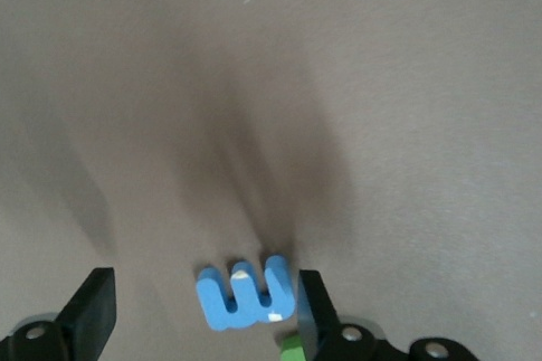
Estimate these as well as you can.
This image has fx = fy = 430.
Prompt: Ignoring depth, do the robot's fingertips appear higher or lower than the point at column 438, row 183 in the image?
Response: Lower.

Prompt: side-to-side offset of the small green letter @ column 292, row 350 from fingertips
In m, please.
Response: Right by 0.03 meters.

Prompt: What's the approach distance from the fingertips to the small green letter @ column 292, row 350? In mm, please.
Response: 7 millimeters.

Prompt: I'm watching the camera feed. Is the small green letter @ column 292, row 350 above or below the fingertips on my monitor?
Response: Below.

